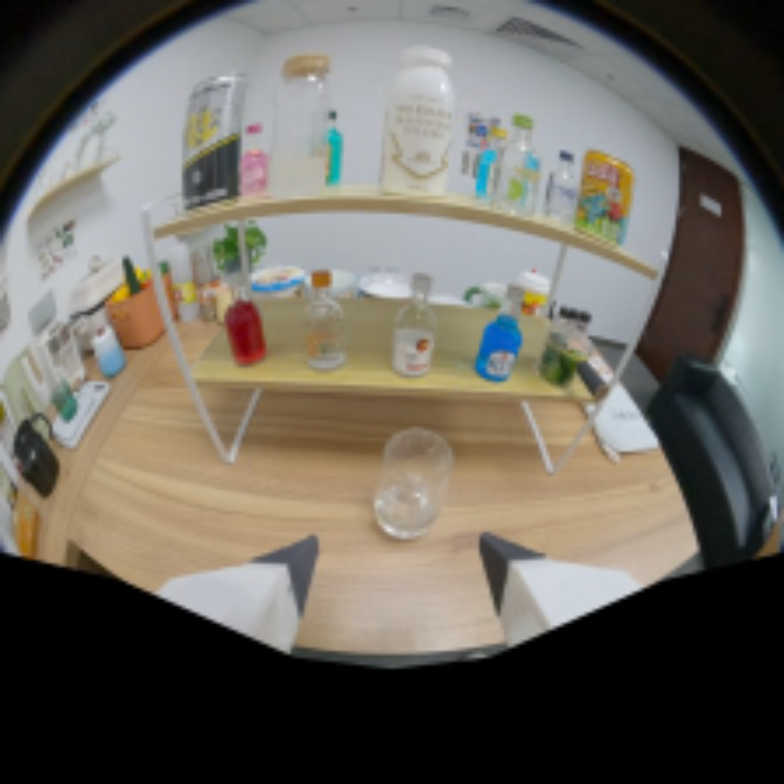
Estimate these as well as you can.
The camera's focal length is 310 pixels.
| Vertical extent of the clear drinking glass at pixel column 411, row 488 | 13 cm |
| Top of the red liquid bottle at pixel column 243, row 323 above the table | 23 cm |
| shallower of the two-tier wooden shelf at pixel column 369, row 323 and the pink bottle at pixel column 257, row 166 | the pink bottle |
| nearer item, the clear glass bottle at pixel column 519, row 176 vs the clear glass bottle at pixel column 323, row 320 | the clear glass bottle at pixel column 519, row 176 |
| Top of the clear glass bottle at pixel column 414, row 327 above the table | 24 cm |
